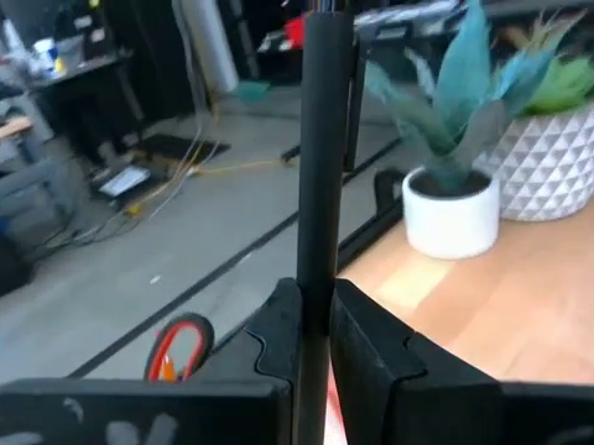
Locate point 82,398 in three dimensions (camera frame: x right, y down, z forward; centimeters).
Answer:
(-1.9, 1.6, 3.4)

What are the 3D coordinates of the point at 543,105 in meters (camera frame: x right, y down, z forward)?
(0.243, -0.116, 0.416)

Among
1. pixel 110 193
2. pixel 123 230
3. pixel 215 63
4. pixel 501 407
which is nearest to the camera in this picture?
pixel 501 407

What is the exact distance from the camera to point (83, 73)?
8.305ft

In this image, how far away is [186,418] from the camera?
3.5 centimetres

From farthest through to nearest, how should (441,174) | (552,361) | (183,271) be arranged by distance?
(183,271), (441,174), (552,361)

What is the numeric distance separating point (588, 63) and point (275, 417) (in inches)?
20.21

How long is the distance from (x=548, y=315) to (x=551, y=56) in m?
0.233

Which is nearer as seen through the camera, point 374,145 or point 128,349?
point 128,349

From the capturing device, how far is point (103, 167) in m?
3.354

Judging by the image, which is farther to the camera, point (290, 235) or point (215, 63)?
point (215, 63)

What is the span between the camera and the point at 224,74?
465.7cm

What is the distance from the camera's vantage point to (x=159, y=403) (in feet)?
0.112

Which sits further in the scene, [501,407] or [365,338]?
[365,338]

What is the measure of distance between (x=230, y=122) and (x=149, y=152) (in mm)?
870

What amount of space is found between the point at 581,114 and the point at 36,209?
10.460 ft

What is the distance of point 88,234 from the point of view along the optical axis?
267.8 cm

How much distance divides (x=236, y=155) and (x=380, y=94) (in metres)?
2.942

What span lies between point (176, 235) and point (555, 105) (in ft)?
7.299

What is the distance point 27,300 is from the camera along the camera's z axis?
2141 mm

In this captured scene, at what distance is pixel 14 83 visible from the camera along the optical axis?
7.834 ft

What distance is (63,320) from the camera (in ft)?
6.305

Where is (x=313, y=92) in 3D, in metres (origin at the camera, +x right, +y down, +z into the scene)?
(0.003, -0.027, 0.085)
